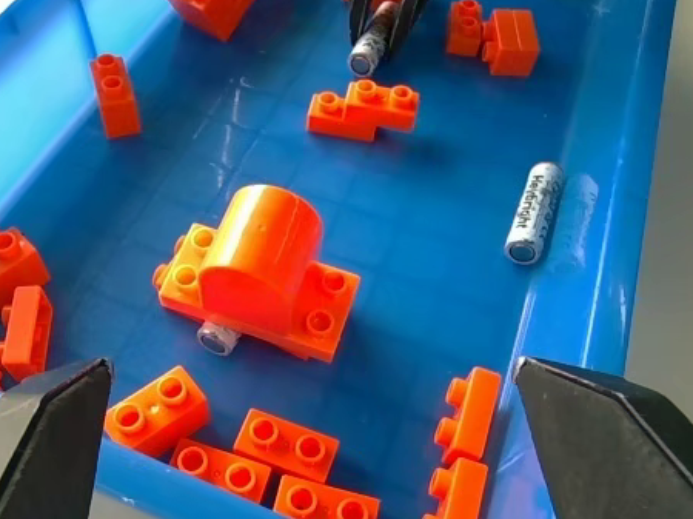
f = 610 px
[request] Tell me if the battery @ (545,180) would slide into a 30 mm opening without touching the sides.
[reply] Yes
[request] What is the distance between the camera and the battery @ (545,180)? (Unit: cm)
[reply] About 21 cm
